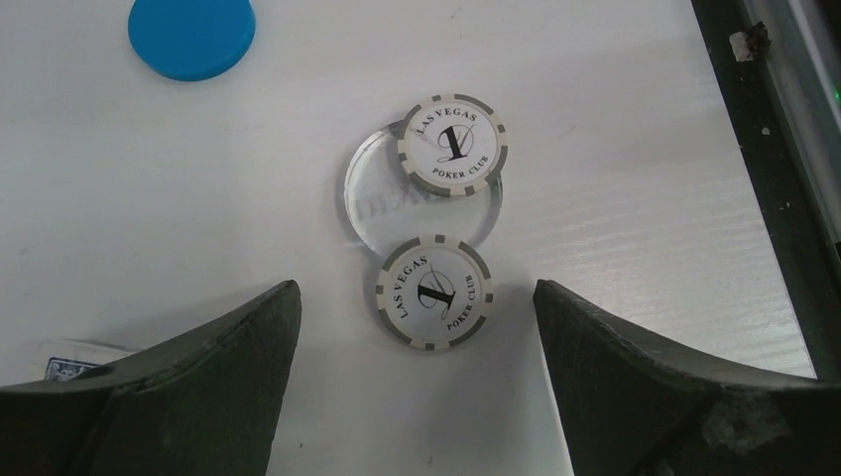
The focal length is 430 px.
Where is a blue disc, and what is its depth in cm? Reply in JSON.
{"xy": [190, 35], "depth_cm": 17.4}
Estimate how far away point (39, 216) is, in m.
0.160
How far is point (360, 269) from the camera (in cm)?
15.7
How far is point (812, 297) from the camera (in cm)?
17.3
